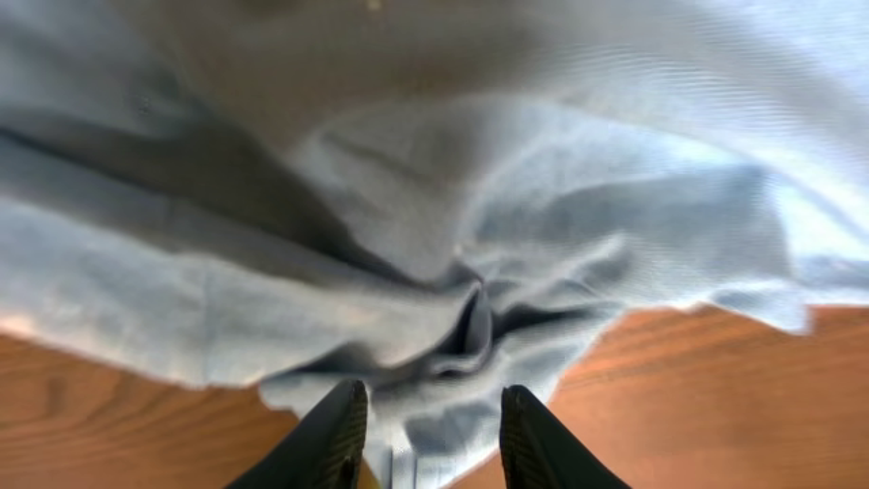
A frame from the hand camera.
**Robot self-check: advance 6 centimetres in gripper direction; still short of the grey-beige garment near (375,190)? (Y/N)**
N

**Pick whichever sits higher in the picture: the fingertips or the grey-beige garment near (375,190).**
the grey-beige garment near (375,190)

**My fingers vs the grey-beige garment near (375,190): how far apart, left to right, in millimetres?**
15 millimetres left

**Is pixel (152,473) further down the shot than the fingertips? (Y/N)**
Y

